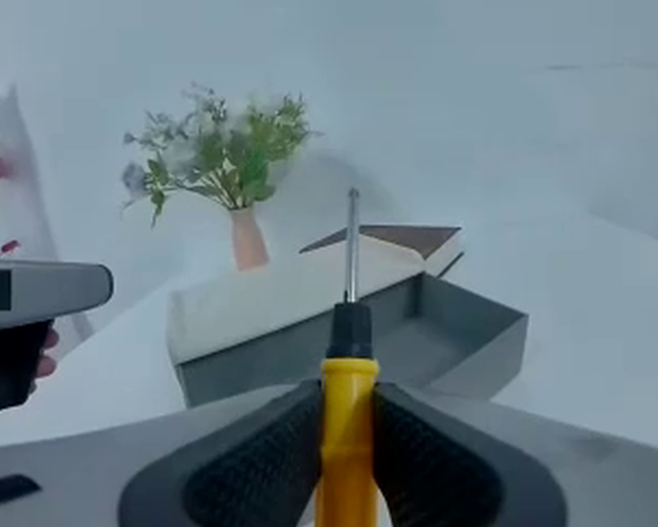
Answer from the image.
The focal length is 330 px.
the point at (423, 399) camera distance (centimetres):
9.9
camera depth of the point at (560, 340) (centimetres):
27.7
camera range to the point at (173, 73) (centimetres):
59.1
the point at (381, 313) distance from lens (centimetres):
32.6
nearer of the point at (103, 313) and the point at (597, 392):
point at (597, 392)
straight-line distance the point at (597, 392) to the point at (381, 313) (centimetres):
20.3
